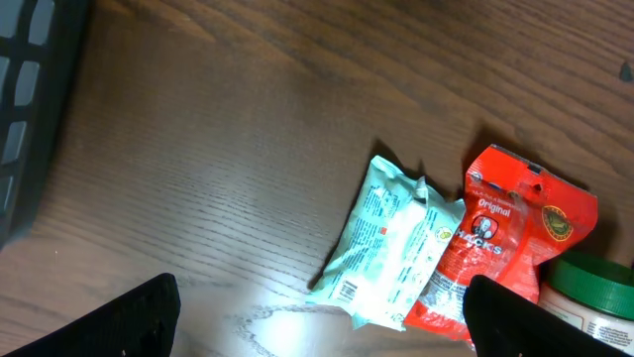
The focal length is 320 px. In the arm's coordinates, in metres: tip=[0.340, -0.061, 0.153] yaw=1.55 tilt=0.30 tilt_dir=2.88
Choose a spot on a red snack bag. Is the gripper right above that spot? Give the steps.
Red snack bag: at (531, 214)
Going straight down, the gripper lands at: (303, 186)
Offset right in the image ≈ 0.167 m
Offset up in the image ≈ -0.015 m
Image right, in the arm's axes = (cos(yaw), sin(yaw)) = (cos(1.55), sin(1.55)) = (0.021, 1.000)
Image up, in the arm's axes = (-sin(yaw), cos(yaw)) = (-1.000, 0.021)
Move = offset right × image right + offset up × image up = 0.167 × (0.021, 1.000) + (-0.015) × (-1.000, 0.021) = (0.019, 0.167) m
Goal = tip + move = (0.340, -0.061) + (0.019, 0.167) = (0.359, 0.106) m
Distance to move = √(0.019² + 0.167²) = 0.168 m
Lined up (within 0.02 m)? 0.168 ≥ 0.02, so no
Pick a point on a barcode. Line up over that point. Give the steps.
Barcode: at (349, 289)
Going straight down, the gripper lands at: (303, 186)
Offset right in the image ≈ 0.035 m
Offset up in the image ≈ -0.076 m
Image right, in the arm's axes = (cos(yaw), sin(yaw)) = (cos(1.55), sin(1.55)) = (0.021, 1.000)
Image up, in the arm's axes = (-sin(yaw), cos(yaw)) = (-1.000, 0.021)
Move = offset right × image right + offset up × image up = 0.035 × (0.021, 1.000) + (-0.076) × (-1.000, 0.021) = (0.077, 0.033) m
Goal = tip + move = (0.340, -0.061) + (0.077, 0.033) = (0.417, -0.028) m
Distance to move = √(0.077² + 0.033²) = 0.084 m
Already lined up (within 0.02 m)? 0.084 ≥ 0.02, so no
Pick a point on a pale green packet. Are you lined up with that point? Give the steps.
Pale green packet: at (403, 222)
Going straight down, the gripper lands at: (303, 186)
Offset right in the image ≈ 0.072 m
Offset up in the image ≈ -0.020 m
Image right, in the arm's axes = (cos(yaw), sin(yaw)) = (cos(1.55), sin(1.55)) = (0.021, 1.000)
Image up, in the arm's axes = (-sin(yaw), cos(yaw)) = (-1.000, 0.021)
Move = offset right × image right + offset up × image up = 0.072 × (0.021, 1.000) + (-0.020) × (-1.000, 0.021) = (0.022, 0.072) m
Goal = tip + move = (0.340, -0.061) + (0.022, 0.072) = (0.362, 0.011) m
Distance to move = √(0.022² + 0.072²) = 0.075 m
Lined up (within 0.02 m)? 0.075 ≥ 0.02, so no
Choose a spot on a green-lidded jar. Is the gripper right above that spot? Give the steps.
Green-lidded jar: at (586, 294)
Going straight down, the gripper lands at: (303, 186)
Offset right in the image ≈ 0.200 m
Offset up in the image ≈ -0.067 m
Image right, in the arm's axes = (cos(yaw), sin(yaw)) = (cos(1.55), sin(1.55)) = (0.021, 1.000)
Image up, in the arm's axes = (-sin(yaw), cos(yaw)) = (-1.000, 0.021)
Move = offset right × image right + offset up × image up = 0.200 × (0.021, 1.000) + (-0.067) × (-1.000, 0.021) = (0.071, 0.199) m
Goal = tip + move = (0.340, -0.061) + (0.071, 0.199) = (0.411, 0.138) m
Distance to move = √(0.071² + 0.199²) = 0.211 m
Lined up (within 0.02 m)? 0.211 ≥ 0.02, so no
